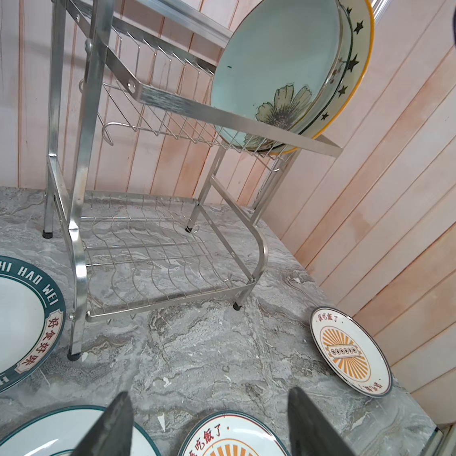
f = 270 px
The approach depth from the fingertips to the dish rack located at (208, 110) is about eighteen centimetres.
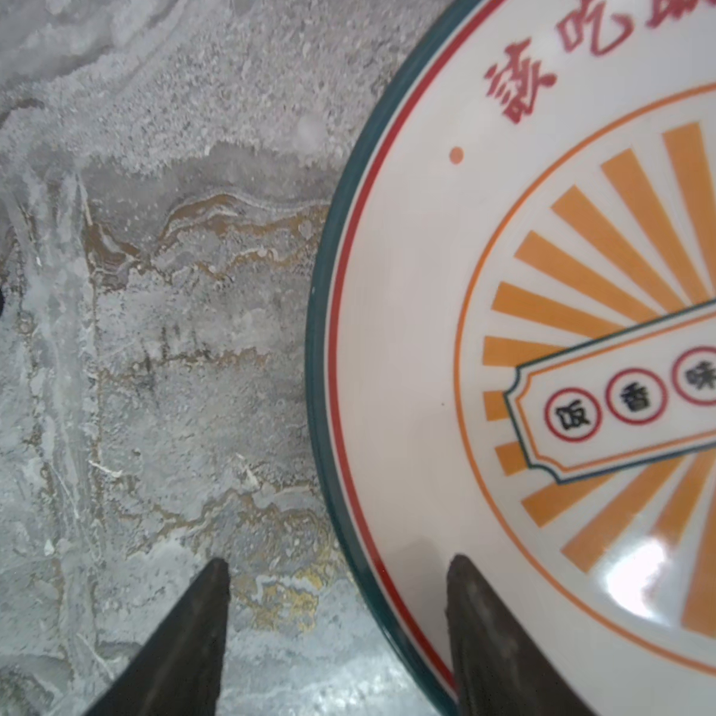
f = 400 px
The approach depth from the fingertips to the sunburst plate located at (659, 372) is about two centimetres.
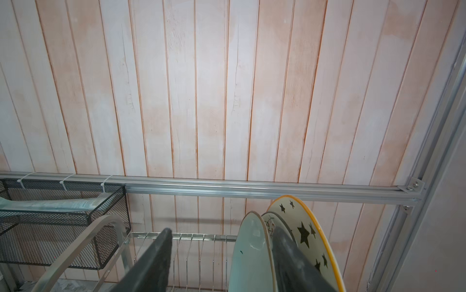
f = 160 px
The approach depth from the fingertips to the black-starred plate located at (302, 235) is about seven centimetres.
